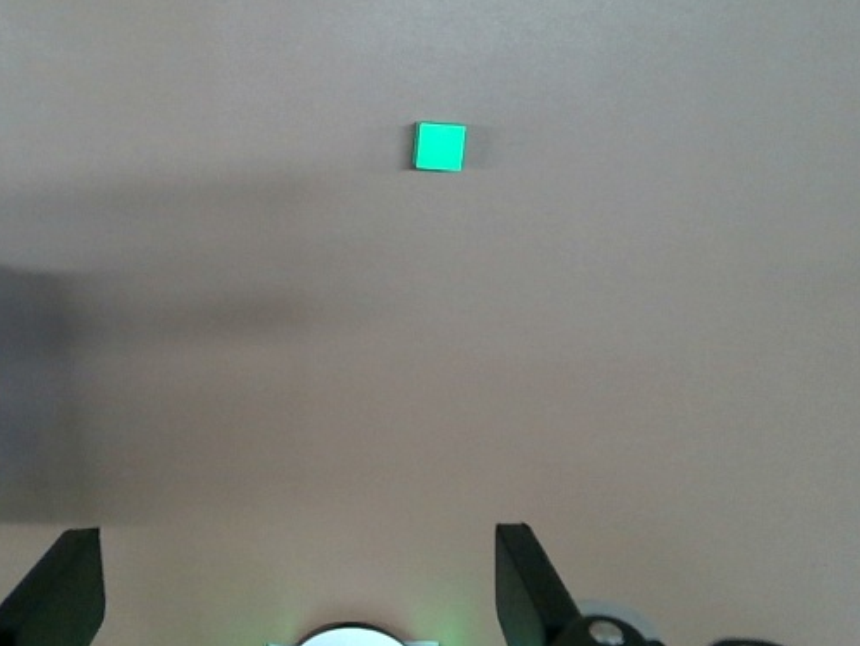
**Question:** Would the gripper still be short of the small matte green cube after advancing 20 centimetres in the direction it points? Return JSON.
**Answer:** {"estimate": true}

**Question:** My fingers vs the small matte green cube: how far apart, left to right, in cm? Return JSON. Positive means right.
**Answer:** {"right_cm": 9.0}

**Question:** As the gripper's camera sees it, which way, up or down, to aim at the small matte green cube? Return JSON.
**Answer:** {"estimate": "up"}

